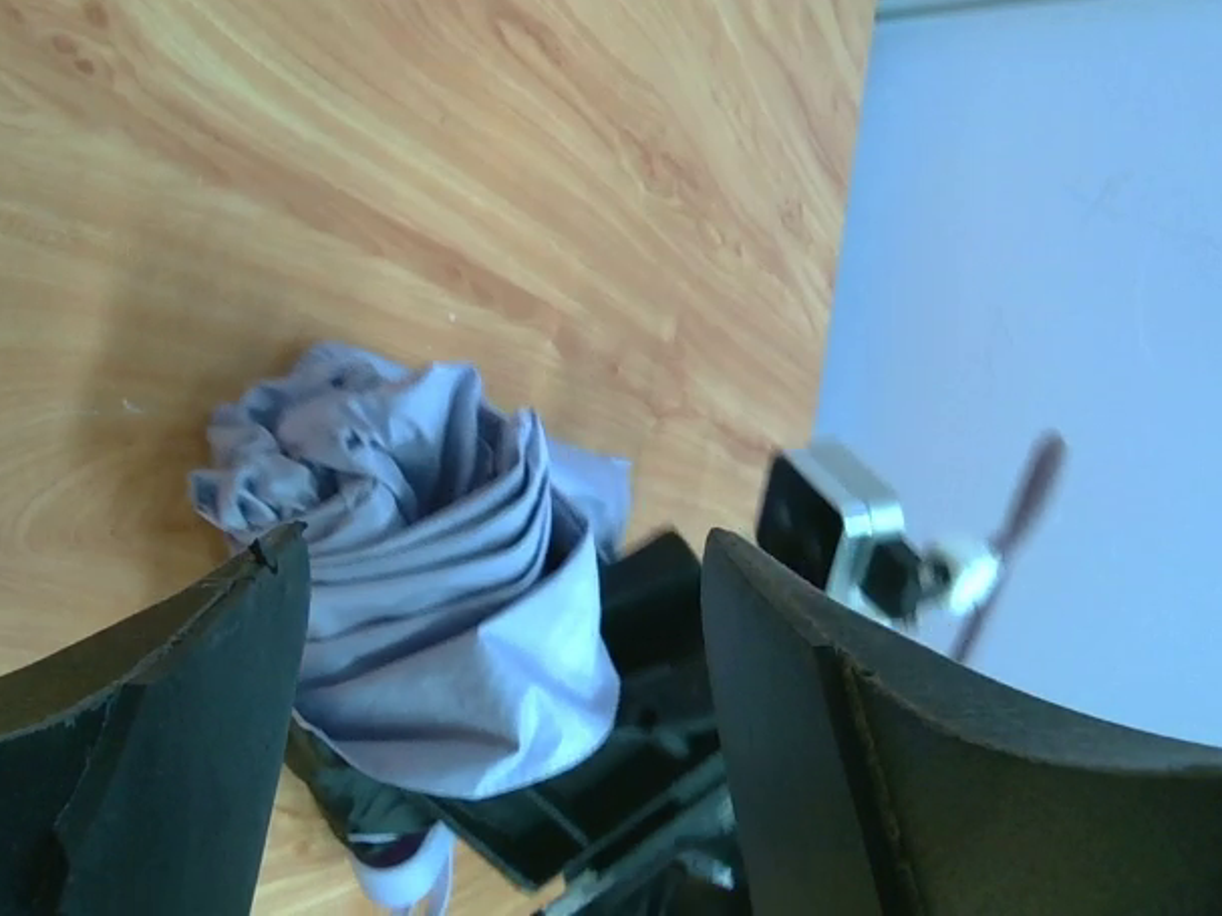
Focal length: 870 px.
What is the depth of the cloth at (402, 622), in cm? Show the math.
Real size ≈ 9.2 cm
Edges: (392, 784), (418, 372)
Size in pixels = sqrt((418 - 392)^2 + (784 - 372)^2) = 413 px
Distance = focal length * real size / size in pixels = 870 * 9.2 / 413 = 19.4 cm
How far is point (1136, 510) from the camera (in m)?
0.67
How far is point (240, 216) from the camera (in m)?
0.22
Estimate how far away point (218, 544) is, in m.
0.23
